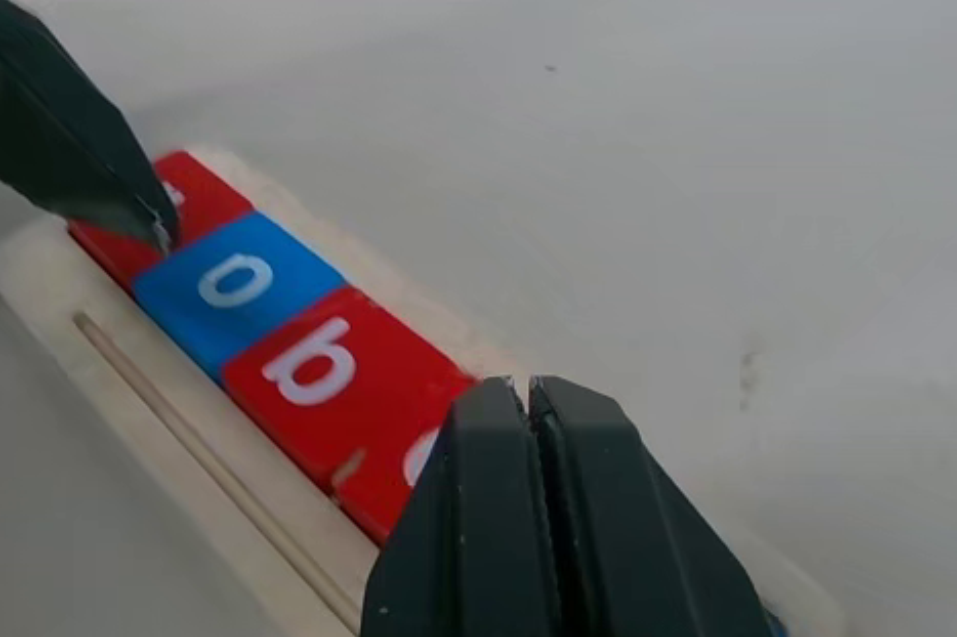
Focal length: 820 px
Q: the blue end block at (248, 275) how wide
(in centimetres) No need to be exact.
A: 3 cm.
Q: I want to know how far the blue end block at (248, 275) is from the camera. (in centimetres) No need to be exact.
A: 16 cm.
